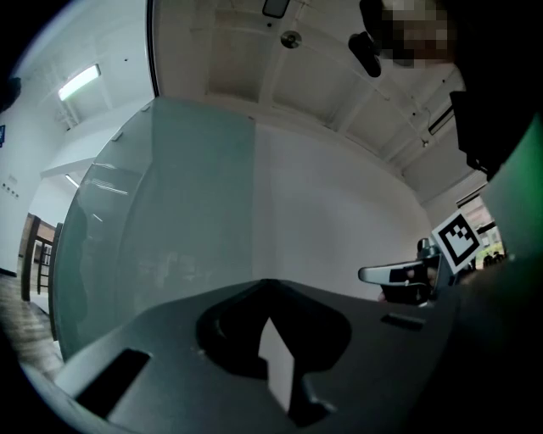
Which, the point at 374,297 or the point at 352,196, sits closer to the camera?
the point at 374,297

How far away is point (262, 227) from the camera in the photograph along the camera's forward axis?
725mm

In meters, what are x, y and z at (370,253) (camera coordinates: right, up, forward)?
(0.852, -0.311, 0.899)

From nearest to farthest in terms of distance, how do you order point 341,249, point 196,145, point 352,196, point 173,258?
point 173,258 → point 196,145 → point 341,249 → point 352,196

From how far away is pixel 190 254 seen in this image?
433 mm

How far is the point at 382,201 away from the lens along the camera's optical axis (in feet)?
4.240

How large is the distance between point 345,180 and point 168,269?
150.7cm

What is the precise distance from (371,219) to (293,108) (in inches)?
89.99

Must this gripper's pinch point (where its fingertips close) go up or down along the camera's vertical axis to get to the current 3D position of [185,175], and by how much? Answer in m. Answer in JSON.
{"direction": "up", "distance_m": 0.252}

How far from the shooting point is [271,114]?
5.839ft

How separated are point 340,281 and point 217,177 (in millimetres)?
968

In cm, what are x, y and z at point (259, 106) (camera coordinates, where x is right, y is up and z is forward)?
(-17.7, 187.0, 176.6)

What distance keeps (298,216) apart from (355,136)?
2.887 m

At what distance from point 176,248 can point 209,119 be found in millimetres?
881

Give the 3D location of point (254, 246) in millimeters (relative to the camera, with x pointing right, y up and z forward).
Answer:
(-79, -160, 670)

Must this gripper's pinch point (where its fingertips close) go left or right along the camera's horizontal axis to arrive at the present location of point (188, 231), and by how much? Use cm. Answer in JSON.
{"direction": "left", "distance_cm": 33.1}

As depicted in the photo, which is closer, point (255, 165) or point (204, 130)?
point (204, 130)

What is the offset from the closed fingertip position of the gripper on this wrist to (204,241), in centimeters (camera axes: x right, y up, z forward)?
(-26.7, -4.6, 36.5)

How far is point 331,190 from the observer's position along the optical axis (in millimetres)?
1036

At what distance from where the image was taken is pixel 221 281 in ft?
1.452

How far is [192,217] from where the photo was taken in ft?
1.591

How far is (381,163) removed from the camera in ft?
7.878

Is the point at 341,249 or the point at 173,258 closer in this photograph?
the point at 173,258

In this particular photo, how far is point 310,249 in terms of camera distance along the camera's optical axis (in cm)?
75.8

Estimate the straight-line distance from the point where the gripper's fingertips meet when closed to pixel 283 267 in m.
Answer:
0.604

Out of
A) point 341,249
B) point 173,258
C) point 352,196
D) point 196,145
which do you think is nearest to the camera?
point 173,258

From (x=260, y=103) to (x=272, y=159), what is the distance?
5.514ft
